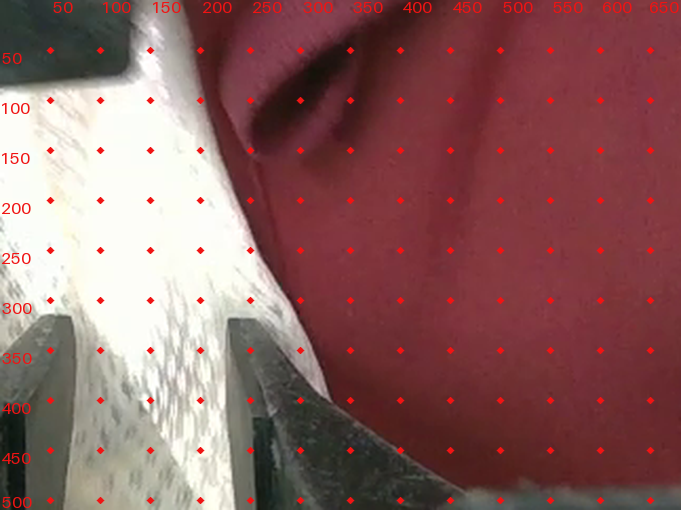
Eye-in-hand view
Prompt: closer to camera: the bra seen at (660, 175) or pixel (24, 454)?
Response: Pixel (24, 454).

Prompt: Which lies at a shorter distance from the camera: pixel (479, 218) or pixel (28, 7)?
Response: Pixel (28, 7).

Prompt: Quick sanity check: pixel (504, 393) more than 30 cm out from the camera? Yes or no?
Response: No.

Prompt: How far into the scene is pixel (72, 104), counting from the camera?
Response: 12.6 cm.

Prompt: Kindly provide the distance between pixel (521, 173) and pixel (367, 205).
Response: 2.3 cm.

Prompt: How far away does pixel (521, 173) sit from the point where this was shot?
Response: 14.1 cm.

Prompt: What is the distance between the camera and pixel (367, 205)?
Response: 14.6 cm.

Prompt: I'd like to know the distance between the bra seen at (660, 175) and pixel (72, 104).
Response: 8.3 cm.

